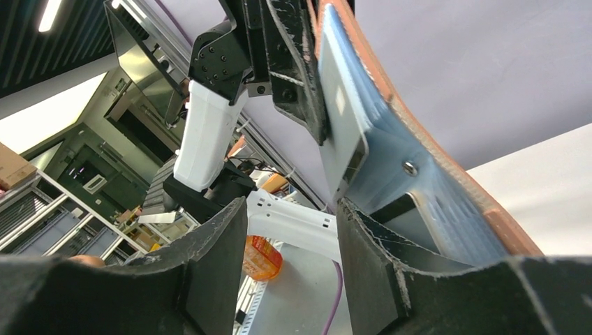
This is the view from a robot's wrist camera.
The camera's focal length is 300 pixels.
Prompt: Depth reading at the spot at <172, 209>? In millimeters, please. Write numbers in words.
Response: Five hundred ninety-five millimetres.

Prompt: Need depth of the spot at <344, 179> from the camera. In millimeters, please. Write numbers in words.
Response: One hundred thirty-eight millimetres.

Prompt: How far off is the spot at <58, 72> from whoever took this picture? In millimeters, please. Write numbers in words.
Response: Three thousand five hundred fifty-six millimetres.

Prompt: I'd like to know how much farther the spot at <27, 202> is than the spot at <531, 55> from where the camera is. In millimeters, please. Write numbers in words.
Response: Two thousand four hundred forty-six millimetres.

